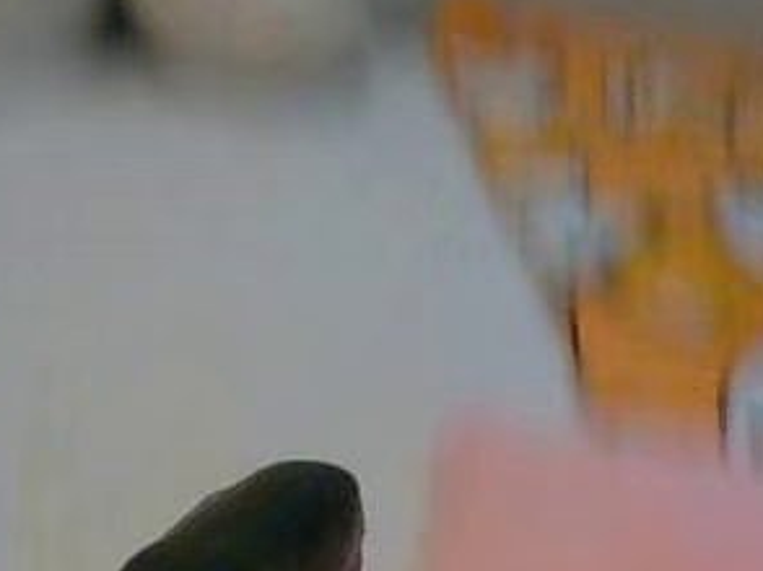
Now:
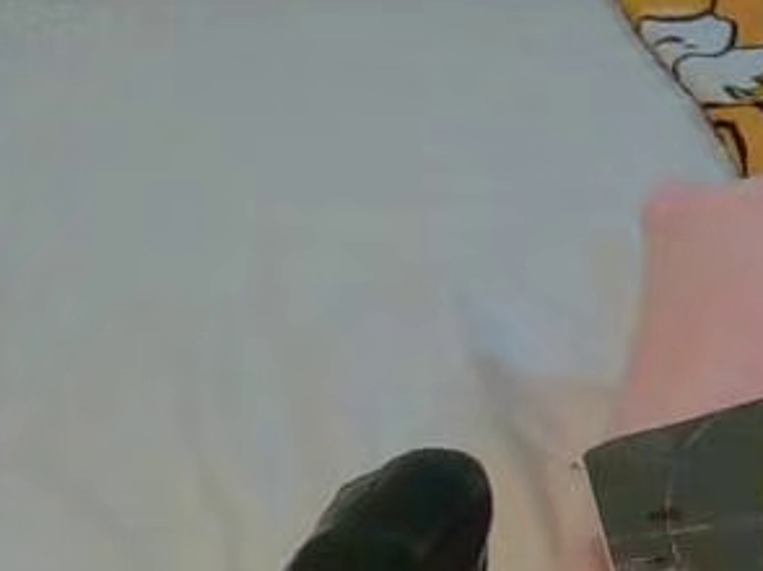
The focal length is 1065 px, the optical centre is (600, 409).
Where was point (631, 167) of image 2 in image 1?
[461, 347]
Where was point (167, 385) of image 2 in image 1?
out of view
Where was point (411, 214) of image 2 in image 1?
[215, 396]
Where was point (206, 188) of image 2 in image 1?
out of view
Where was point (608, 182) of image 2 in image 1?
[434, 365]
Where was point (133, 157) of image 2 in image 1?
out of view
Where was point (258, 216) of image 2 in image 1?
[44, 391]
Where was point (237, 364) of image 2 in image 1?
out of view
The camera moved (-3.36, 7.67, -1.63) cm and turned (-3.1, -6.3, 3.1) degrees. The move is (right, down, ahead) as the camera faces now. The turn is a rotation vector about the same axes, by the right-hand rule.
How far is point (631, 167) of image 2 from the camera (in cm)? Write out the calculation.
Match in image 1: (461, 347)
Lens distortion: small
With the camera's turn undone = (461, 347) rotated by (3.1, 6.3, -3.1) degrees = (574, 294)
Disparity in y = 294 - 167 = 127 px
Pixels from centre = 294 - 409 = -115 px
Depth = (focal length · move down - pixels from centre · move ahead) / disparity = (1065 · 7.67 - (-115) · (-1.63)) / 127 = (8168.55 - 187.45) / 127 = 7981.1 / 127 = 62.8 cm
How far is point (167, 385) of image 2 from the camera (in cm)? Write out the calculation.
Match in image 1: out of view, so can't triangulate
Depth by eye ≈ 43.4 cm
